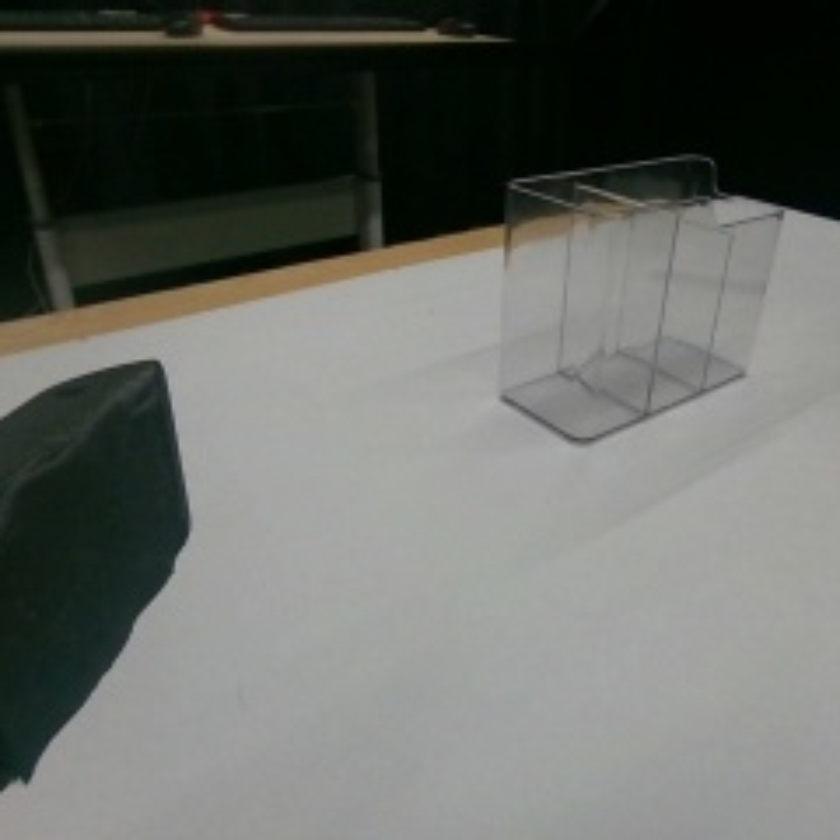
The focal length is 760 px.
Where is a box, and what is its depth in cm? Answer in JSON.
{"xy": [638, 292], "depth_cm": 31.6}
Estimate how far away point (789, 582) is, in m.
0.261
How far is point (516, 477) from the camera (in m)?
0.311
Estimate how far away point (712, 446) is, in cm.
33.9
